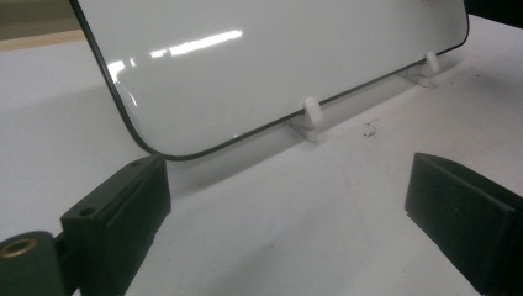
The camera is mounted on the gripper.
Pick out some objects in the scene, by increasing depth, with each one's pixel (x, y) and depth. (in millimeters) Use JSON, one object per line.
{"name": "white glossy panel", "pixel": [190, 78], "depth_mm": 165}
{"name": "white plastic stand", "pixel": [308, 123], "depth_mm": 208}
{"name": "white plastic stand", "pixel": [422, 74], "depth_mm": 288}

